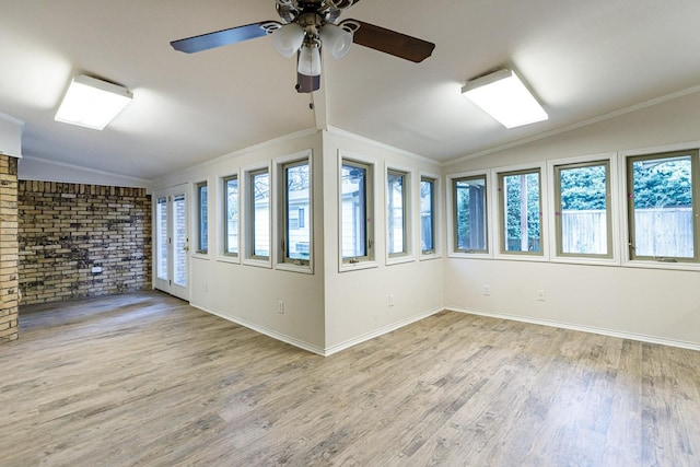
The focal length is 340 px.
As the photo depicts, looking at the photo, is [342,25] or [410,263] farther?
[410,263]

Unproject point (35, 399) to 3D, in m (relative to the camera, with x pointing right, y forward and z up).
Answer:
(-2.30, 2.47, -1.22)

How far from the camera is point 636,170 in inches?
146

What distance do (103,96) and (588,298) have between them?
5.31 metres

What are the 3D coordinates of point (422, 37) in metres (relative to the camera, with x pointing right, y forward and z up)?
(0.46, 2.15, 1.24)

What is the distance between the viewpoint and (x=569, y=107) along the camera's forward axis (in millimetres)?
3404

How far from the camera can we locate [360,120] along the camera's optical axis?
327 cm

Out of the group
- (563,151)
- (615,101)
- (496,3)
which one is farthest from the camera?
(563,151)

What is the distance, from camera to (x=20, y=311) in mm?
5113

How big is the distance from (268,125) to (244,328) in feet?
8.01

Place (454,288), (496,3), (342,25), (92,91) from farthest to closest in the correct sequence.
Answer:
1. (454,288)
2. (92,91)
3. (496,3)
4. (342,25)

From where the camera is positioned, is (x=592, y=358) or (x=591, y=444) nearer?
(x=591, y=444)

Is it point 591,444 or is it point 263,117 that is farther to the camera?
point 263,117

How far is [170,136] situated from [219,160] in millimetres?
824

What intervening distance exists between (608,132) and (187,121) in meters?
4.58

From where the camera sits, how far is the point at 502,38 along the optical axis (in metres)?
2.21

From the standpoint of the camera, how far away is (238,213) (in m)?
4.33

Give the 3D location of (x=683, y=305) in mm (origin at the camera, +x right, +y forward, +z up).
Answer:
(3379, 3428, -732)

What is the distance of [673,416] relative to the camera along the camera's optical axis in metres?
2.18

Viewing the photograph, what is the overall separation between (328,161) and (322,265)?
3.36 feet

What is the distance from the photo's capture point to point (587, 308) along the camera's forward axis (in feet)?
12.9

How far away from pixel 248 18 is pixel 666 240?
4450mm

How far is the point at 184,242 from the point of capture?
5.80m
